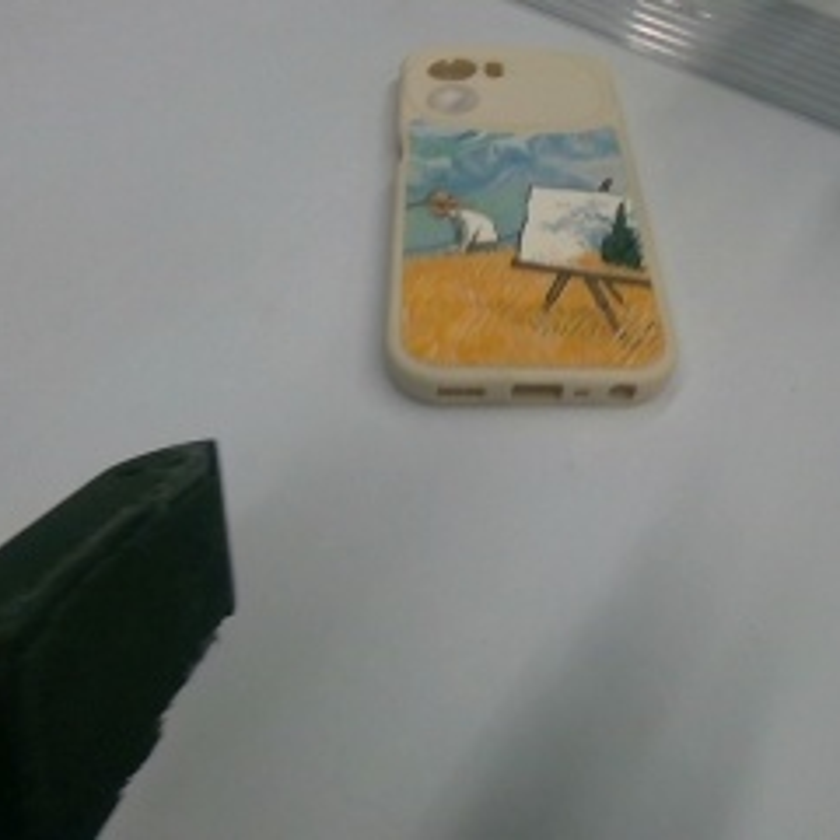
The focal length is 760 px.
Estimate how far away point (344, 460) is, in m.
0.20
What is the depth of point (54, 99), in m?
0.27
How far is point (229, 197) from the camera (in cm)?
25.0
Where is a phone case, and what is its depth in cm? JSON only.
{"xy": [530, 323], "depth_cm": 21.1}
